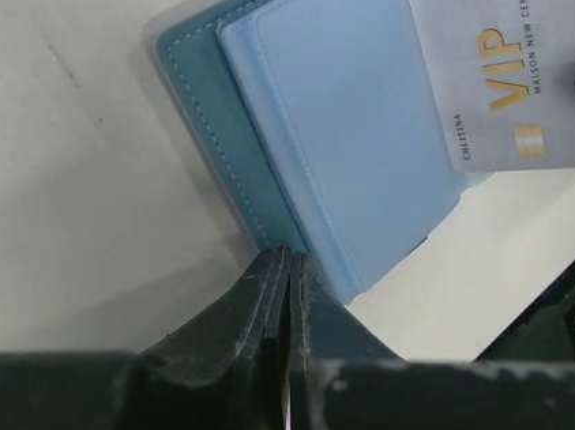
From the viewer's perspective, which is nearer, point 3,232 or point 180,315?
point 3,232

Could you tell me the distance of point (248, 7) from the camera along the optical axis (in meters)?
0.13

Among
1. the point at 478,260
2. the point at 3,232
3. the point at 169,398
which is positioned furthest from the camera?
the point at 478,260

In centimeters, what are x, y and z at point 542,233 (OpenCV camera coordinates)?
(12.1, 0.9, 24.8)

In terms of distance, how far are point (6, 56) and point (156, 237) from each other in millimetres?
56

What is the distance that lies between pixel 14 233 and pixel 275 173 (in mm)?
66

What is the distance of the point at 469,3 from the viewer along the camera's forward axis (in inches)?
5.99

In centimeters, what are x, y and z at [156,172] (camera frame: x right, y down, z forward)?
(-3.4, -1.1, 13.9)

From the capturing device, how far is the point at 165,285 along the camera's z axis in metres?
0.15

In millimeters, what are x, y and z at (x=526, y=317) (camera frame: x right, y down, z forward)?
(121, 52, 267)

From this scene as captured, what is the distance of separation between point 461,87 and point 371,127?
35 millimetres

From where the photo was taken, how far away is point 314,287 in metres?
0.11

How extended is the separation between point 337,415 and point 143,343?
0.13 m

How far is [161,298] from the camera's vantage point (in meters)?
0.15

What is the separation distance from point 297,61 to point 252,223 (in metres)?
0.05

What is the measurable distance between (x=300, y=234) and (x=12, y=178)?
7.6 cm

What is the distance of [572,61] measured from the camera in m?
0.15

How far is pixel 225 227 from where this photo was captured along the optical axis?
0.15 metres

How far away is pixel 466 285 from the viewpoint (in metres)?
0.23

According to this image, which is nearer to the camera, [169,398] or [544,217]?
[169,398]

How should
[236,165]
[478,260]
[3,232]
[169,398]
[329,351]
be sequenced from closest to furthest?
[169,398], [329,351], [3,232], [236,165], [478,260]

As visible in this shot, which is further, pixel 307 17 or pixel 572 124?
pixel 572 124

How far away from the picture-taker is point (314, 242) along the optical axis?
0.516ft
